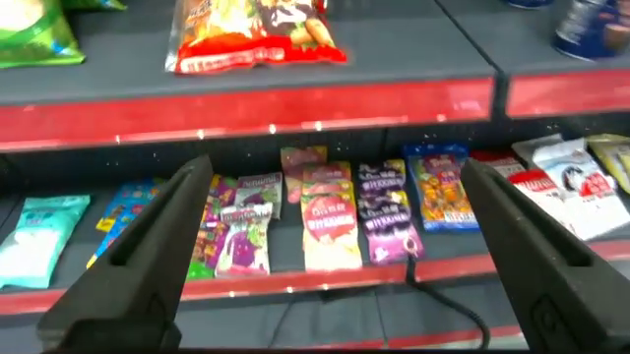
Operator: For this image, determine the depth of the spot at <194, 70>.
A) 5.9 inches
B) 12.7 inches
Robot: B) 12.7 inches
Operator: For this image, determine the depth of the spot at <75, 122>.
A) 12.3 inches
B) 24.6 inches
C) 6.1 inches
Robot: A) 12.3 inches
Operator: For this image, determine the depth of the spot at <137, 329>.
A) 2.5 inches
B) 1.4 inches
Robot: A) 2.5 inches
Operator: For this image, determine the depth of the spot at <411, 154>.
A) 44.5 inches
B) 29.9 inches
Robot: B) 29.9 inches
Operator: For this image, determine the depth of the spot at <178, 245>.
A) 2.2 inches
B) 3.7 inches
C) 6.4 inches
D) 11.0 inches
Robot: B) 3.7 inches
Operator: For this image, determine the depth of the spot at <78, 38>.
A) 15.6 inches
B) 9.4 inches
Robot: A) 15.6 inches
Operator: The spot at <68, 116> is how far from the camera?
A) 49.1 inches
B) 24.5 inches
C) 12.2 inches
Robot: C) 12.2 inches
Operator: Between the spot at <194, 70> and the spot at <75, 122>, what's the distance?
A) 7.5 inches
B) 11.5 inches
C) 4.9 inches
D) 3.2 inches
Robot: C) 4.9 inches
